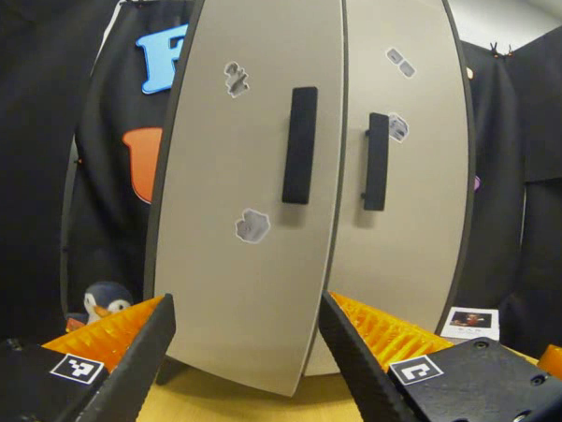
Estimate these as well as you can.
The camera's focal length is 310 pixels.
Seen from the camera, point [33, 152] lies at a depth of 72.1cm.
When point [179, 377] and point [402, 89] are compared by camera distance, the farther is point [179, 377].
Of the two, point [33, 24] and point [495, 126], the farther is point [495, 126].
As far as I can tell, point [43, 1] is 49.3cm from the camera.
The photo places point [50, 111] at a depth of 75.3cm.
